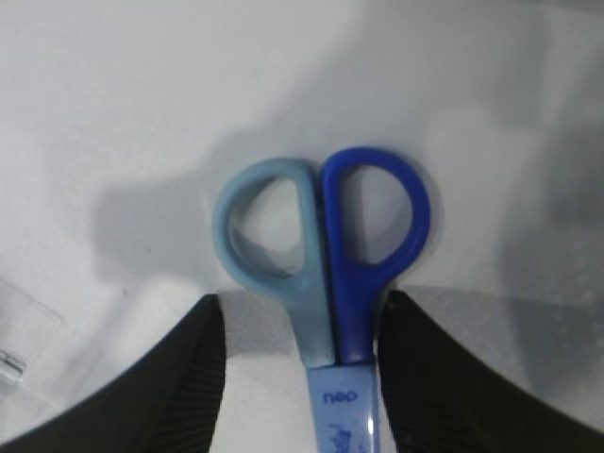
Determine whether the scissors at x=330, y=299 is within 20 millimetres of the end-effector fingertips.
Yes.
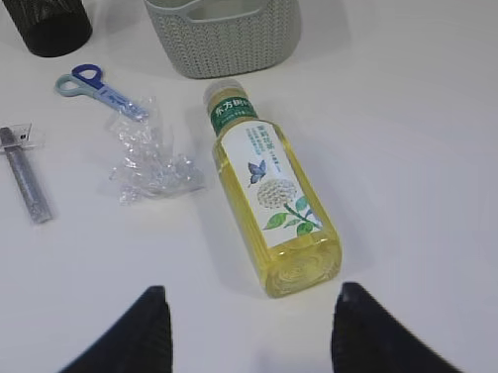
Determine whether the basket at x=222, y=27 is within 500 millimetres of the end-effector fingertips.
Yes.
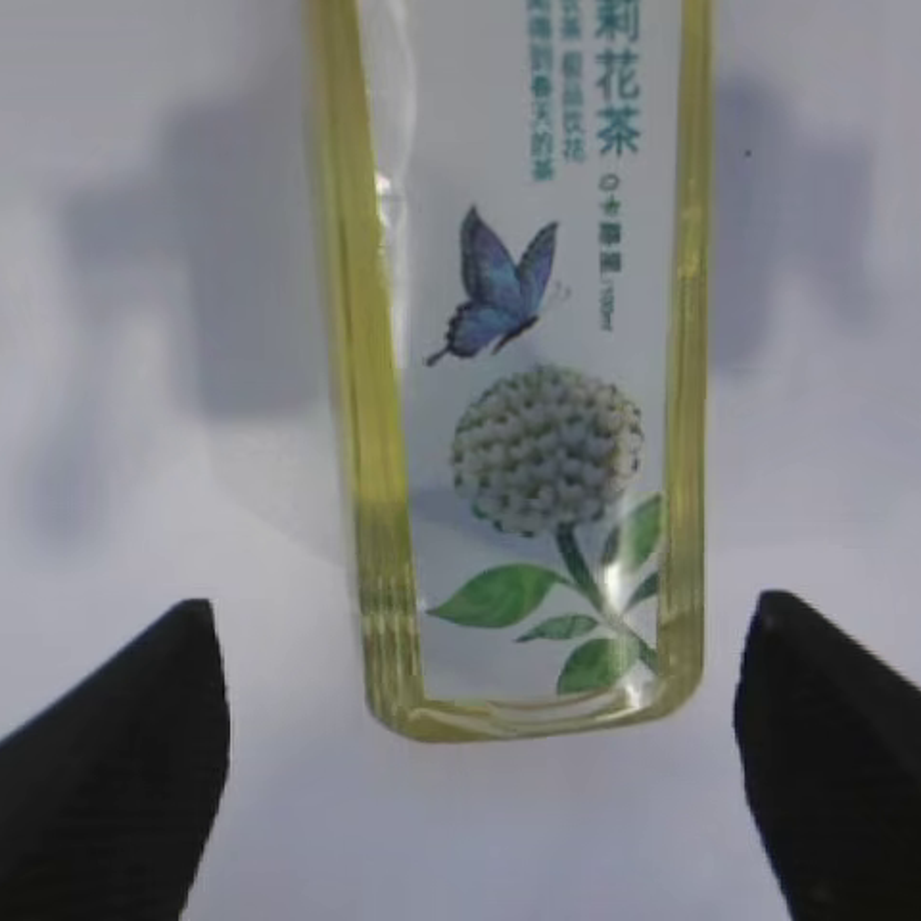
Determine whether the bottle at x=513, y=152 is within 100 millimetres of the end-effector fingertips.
Yes.
